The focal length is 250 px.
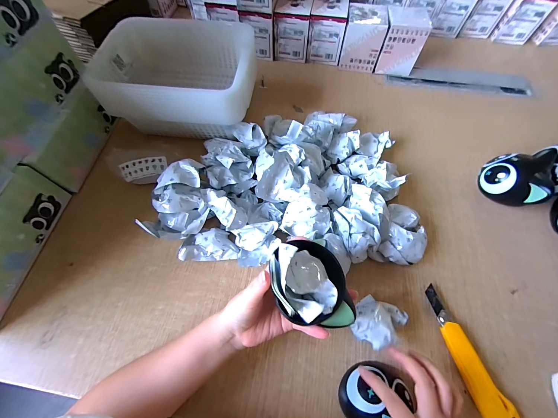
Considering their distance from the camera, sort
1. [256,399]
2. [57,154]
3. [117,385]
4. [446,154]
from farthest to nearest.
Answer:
[446,154] → [57,154] → [256,399] → [117,385]

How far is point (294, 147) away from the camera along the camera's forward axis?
1.390 ft

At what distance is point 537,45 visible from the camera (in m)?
0.702

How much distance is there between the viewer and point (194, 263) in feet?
1.365

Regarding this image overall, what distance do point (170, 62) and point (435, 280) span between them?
646 millimetres

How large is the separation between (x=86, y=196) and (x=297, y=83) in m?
0.532

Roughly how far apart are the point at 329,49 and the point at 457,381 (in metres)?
0.698

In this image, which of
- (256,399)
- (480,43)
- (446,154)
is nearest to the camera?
(256,399)

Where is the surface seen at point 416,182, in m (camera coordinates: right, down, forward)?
(0.267, -0.051, 0.483)

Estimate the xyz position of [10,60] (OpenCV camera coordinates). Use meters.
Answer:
(-0.378, -0.209, 0.351)

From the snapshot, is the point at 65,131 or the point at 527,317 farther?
the point at 65,131

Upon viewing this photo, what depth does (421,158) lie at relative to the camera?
0.513 meters

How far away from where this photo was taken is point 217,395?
0.329 metres

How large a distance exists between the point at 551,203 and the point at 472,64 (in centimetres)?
54.1

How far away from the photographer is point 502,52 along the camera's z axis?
2.380 ft

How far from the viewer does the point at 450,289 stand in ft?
1.284

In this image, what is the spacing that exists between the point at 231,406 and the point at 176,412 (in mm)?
68

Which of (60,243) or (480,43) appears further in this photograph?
(480,43)

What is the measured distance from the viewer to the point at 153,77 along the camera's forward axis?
20.28 inches

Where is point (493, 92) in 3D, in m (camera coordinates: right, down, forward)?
(0.523, -0.284, 0.608)

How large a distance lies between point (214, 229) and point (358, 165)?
27.6cm

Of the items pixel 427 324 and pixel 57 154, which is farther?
pixel 57 154

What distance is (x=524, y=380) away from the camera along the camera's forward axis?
336mm
